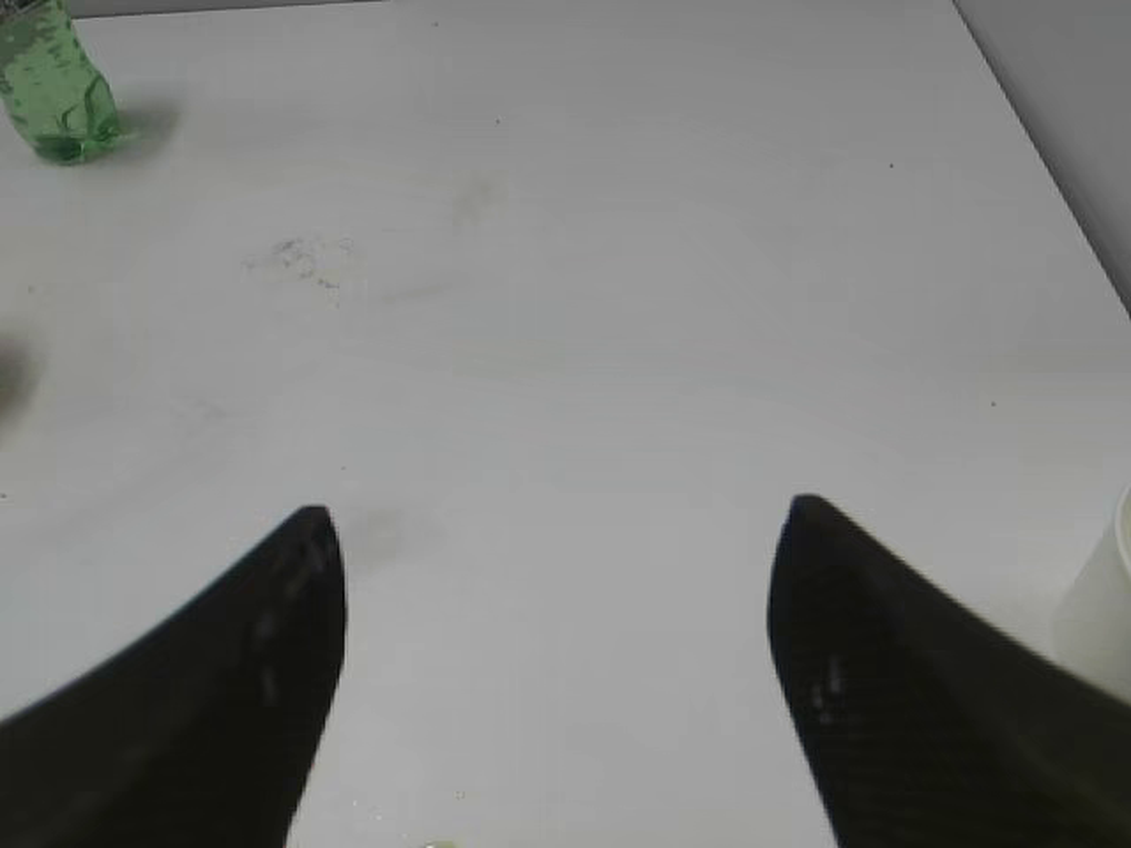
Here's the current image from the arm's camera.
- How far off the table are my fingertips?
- 8.8 inches
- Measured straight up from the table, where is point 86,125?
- 0.7 inches
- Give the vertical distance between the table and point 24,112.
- 1.3 inches
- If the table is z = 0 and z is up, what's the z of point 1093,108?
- 0.8 inches
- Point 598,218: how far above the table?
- 0.0 inches
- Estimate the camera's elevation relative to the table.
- 13.2 inches
